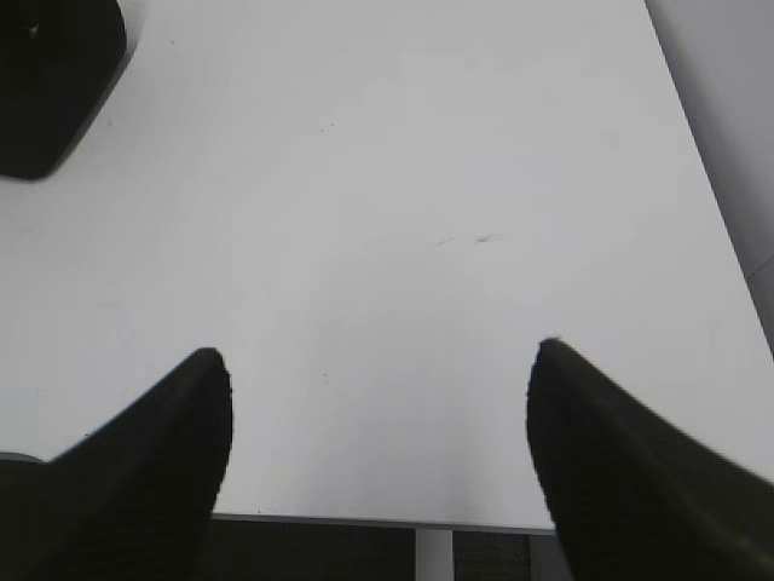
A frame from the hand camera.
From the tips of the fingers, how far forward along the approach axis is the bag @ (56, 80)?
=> The bag @ (56, 80): 30.5 centimetres.
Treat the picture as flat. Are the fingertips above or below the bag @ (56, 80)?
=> In the picture, the fingertips are below the bag @ (56, 80).
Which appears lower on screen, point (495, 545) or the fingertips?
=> Point (495, 545) is lower in the image.
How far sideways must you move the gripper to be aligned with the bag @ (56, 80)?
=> I'd say 20.4 centimetres left.
